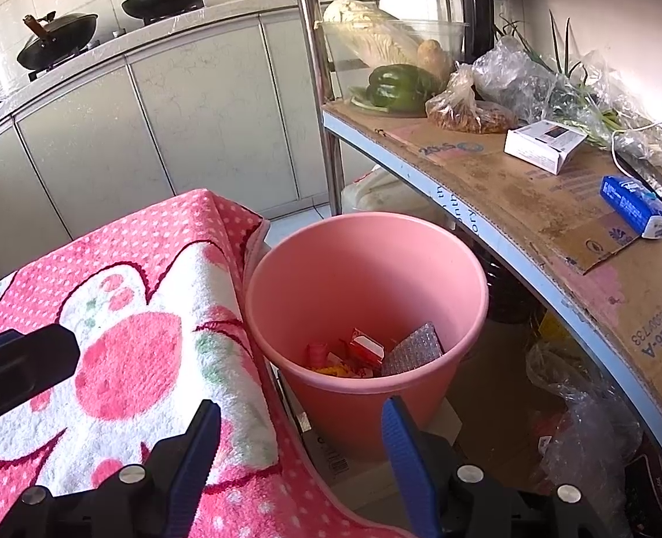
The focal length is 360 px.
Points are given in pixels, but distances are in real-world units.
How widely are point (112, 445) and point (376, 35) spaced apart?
0.60 meters

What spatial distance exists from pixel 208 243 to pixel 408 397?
0.750 ft

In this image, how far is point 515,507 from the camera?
0.203ft

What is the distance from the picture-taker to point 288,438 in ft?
0.76

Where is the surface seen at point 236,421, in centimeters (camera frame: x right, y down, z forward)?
(-5.3, 8.7, 18.6)

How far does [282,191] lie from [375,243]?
2.765 ft

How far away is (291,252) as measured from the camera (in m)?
0.39

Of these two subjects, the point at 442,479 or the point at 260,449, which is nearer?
the point at 442,479

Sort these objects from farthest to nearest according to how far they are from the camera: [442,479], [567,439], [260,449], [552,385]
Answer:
[552,385]
[567,439]
[260,449]
[442,479]

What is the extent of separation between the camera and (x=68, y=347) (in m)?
0.09

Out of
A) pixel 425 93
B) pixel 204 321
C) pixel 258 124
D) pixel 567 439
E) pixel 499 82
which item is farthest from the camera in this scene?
pixel 258 124

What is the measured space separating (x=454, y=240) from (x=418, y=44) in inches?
13.64

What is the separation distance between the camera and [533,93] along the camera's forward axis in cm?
40.4

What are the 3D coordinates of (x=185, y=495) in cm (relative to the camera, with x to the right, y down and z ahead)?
(-3.6, 5.6, 7.0)

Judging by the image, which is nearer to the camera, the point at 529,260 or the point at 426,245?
the point at 529,260

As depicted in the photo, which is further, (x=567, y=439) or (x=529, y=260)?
(x=567, y=439)

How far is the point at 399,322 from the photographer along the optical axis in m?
0.46

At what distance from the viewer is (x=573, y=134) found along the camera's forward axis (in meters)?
0.35

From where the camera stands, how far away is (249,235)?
0.45 m

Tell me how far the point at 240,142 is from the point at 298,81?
0.865ft

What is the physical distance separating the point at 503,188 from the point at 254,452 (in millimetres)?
299

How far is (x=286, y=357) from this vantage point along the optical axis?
389 millimetres

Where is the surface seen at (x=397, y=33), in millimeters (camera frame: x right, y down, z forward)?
(111, -372, 468)
